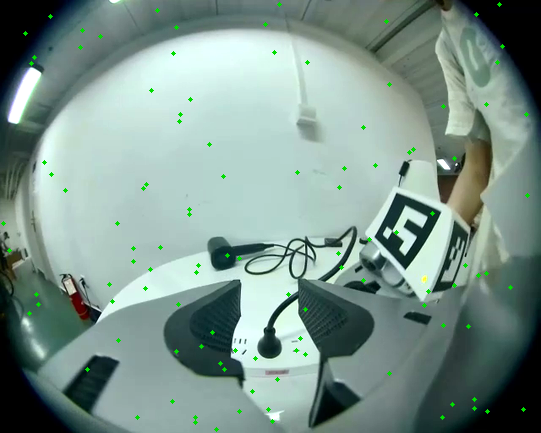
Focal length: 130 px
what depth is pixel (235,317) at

9.7 centimetres

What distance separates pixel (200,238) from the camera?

50.5 centimetres

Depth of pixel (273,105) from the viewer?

47.0 centimetres

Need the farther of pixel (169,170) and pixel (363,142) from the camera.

pixel (363,142)

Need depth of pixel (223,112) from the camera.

44.2 centimetres

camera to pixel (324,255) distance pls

40.0 centimetres

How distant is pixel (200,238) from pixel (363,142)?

98.6 centimetres

